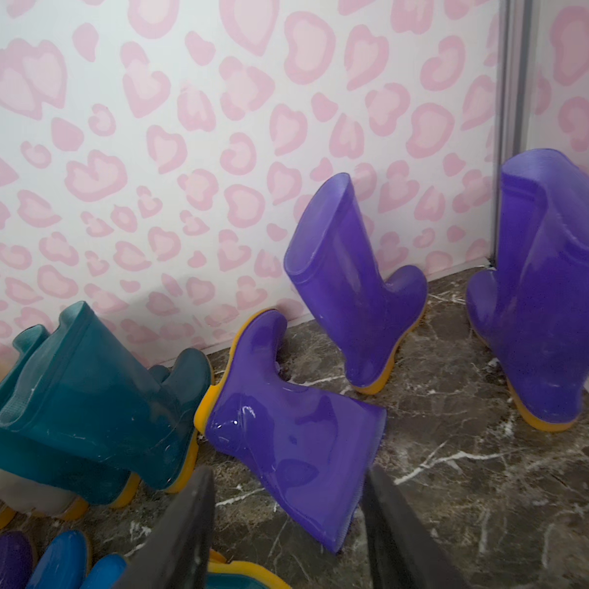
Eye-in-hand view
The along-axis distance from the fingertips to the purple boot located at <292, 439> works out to 27 centimeters.
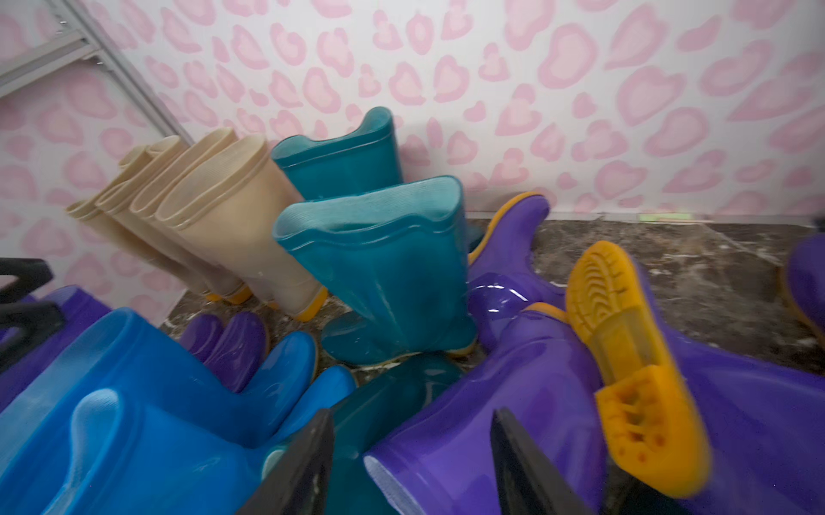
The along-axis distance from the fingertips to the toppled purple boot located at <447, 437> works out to 8 centimeters.
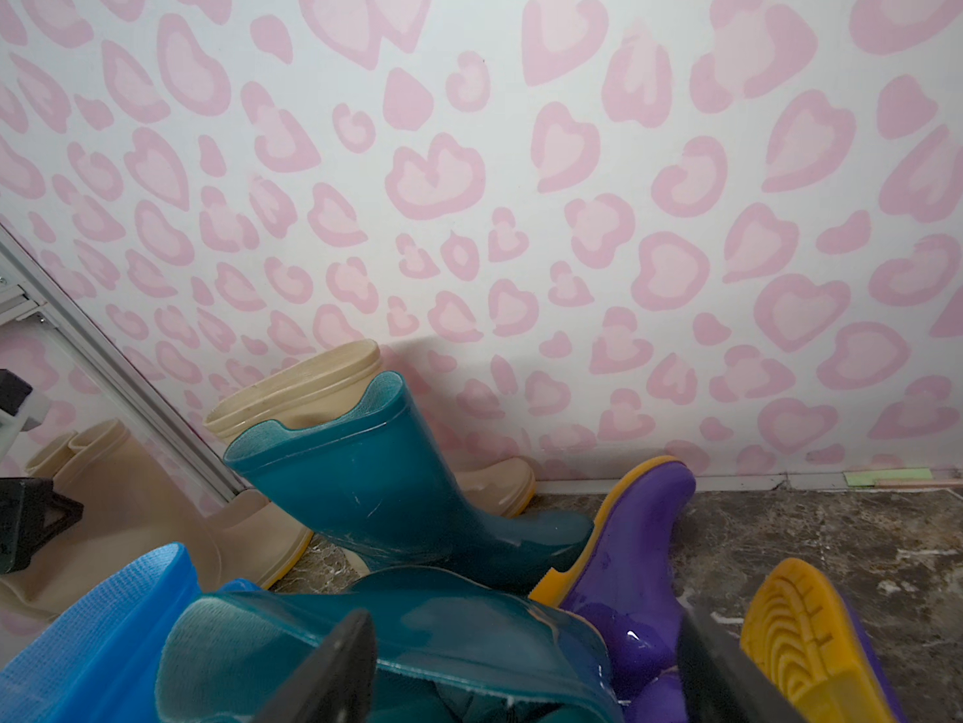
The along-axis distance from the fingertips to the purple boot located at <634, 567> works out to 22 centimeters.
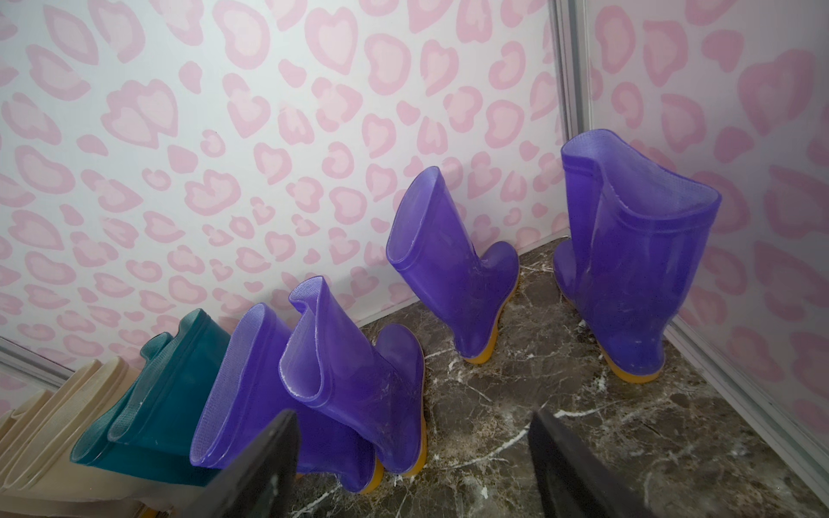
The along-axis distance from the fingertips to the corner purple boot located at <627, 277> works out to 17 centimeters.
